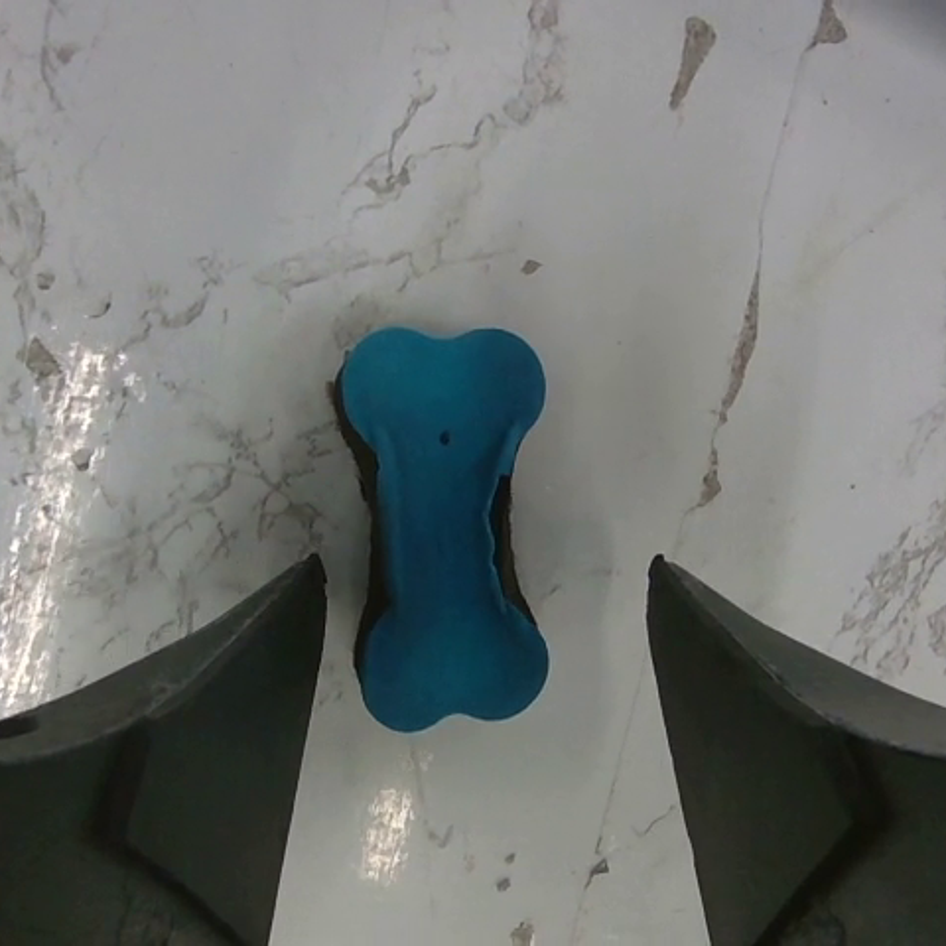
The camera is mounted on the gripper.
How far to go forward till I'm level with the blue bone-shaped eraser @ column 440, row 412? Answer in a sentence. In the pointing direction, the distance still to close between the jaws and the blue bone-shaped eraser @ column 440, row 412 is 1.8 cm.
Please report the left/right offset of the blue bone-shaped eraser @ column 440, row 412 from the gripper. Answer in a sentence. The side-to-side move that centers the gripper on the blue bone-shaped eraser @ column 440, row 412 is 0.8 cm left.
